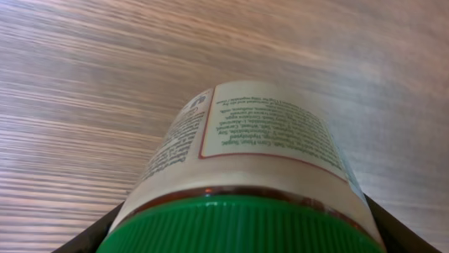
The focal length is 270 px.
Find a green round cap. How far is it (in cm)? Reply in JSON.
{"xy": [219, 227], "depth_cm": 5.0}
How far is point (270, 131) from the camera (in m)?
0.07
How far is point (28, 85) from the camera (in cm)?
19.2
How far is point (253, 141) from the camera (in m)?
0.07
